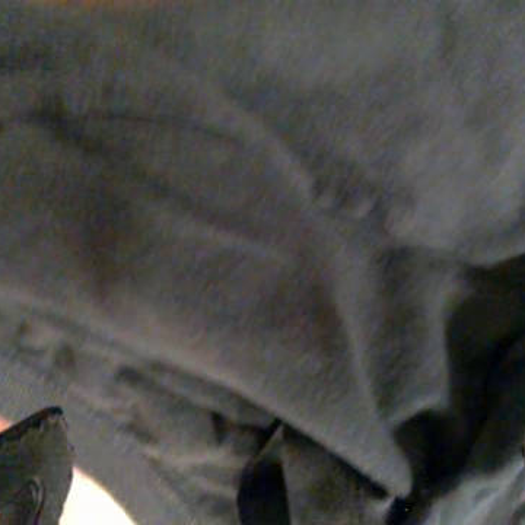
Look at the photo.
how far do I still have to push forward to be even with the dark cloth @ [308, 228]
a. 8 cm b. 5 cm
b
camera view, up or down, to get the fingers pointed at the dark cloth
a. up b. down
a
